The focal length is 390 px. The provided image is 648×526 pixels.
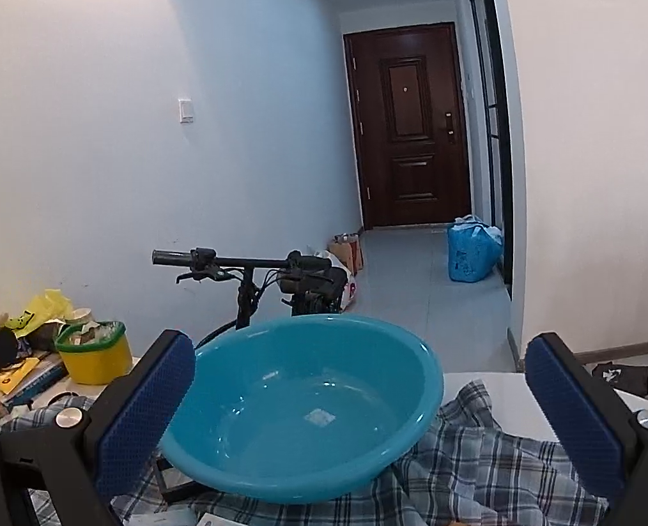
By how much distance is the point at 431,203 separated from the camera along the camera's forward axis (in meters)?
4.112

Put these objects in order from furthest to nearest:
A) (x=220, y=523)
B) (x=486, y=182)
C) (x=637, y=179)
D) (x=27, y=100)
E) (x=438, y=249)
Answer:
(x=438, y=249) > (x=486, y=182) > (x=637, y=179) > (x=27, y=100) > (x=220, y=523)

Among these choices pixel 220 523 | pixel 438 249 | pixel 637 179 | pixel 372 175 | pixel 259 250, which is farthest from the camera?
pixel 372 175

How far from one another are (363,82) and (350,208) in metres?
1.392

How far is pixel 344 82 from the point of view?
3712mm

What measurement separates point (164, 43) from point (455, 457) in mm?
1501

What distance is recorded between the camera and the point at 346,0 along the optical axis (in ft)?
10.725

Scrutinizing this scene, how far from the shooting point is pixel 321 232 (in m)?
2.976

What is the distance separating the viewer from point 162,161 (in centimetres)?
127.5

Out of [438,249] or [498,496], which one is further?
[438,249]

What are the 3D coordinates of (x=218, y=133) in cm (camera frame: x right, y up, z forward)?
(-47.1, 55.4, 161.3)

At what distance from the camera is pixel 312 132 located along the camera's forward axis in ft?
9.189

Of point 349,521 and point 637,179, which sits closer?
point 349,521

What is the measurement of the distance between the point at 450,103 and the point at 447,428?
3898 millimetres

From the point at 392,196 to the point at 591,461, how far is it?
426.5cm

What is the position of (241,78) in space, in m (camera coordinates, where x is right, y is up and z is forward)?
(-0.429, 0.909, 1.780)

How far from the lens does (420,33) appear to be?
3498 mm

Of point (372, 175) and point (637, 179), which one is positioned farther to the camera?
point (372, 175)

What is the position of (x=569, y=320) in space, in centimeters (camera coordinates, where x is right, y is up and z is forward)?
(106.9, -28.3, 148.0)

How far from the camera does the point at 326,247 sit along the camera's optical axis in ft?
10.095

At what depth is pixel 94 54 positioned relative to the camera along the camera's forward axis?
904 millimetres

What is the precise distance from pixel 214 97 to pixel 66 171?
0.867m

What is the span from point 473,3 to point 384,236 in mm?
2449
